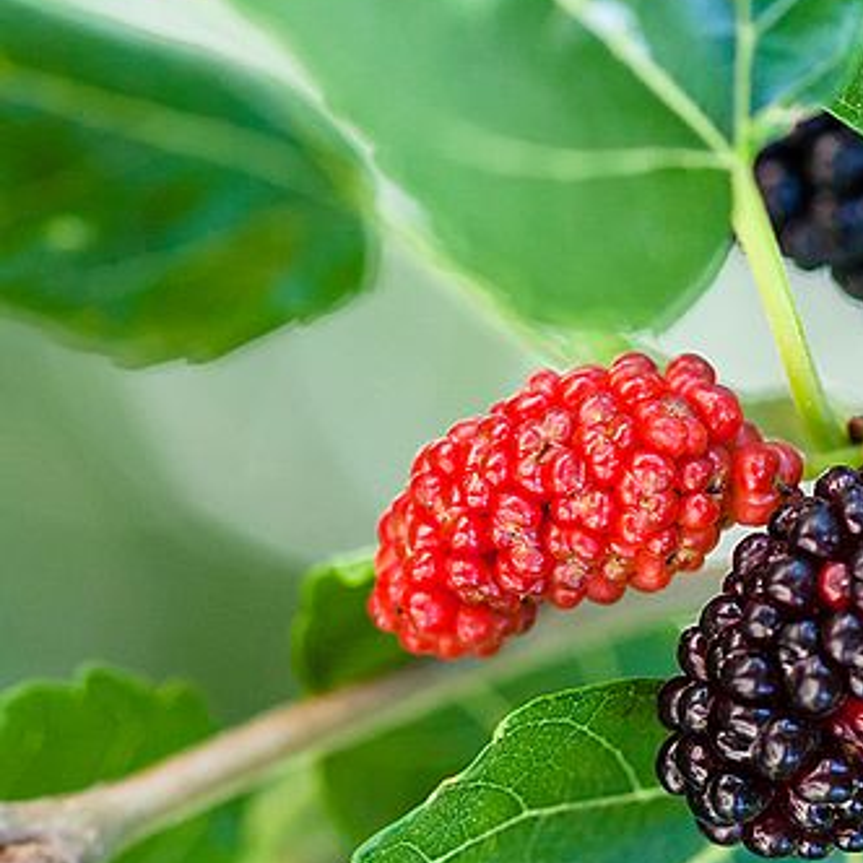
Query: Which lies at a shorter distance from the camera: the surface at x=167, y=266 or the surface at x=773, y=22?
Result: the surface at x=773, y=22
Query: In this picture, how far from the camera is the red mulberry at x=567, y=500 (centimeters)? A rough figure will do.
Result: 14 cm
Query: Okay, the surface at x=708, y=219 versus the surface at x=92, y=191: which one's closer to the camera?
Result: the surface at x=708, y=219
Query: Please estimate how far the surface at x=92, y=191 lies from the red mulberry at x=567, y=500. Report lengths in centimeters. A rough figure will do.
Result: 6 cm
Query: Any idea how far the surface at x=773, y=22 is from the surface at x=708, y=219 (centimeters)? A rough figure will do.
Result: 1 cm
